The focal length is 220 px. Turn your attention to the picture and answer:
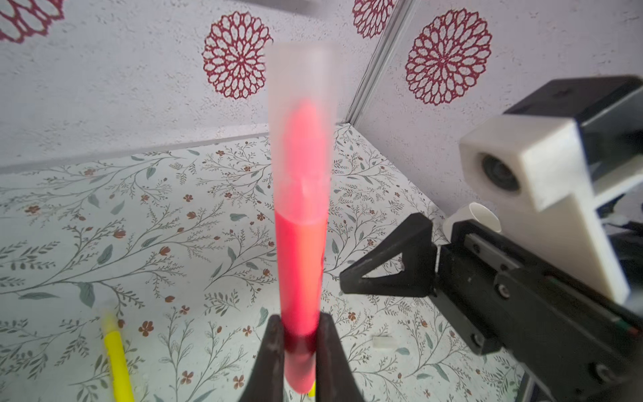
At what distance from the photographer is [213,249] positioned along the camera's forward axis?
385 mm

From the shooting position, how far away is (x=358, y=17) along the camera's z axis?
0.600 metres

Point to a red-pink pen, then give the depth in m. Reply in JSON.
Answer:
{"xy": [300, 271], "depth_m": 0.071}

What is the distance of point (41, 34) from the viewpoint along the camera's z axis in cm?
31.9

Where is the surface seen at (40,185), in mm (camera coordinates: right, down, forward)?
(-431, -21, 369)

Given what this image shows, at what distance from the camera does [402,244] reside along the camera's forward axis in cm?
16.7

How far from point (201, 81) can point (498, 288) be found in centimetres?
56.7

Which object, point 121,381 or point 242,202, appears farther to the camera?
point 242,202

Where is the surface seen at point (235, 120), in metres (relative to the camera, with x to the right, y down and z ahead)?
(-0.180, -0.195, 0.602)

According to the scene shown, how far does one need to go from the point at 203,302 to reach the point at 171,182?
235 millimetres

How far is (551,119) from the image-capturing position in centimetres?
7.8

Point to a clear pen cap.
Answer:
(300, 132)

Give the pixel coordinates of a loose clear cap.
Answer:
(384, 342)

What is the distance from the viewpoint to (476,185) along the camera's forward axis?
0.376 feet

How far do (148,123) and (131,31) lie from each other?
0.161 m

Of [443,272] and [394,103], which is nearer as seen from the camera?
[443,272]

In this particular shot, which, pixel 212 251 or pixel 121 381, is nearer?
pixel 121 381

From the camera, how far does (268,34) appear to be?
503 millimetres

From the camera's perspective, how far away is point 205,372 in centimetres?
28.2

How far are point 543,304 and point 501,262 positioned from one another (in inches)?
1.42
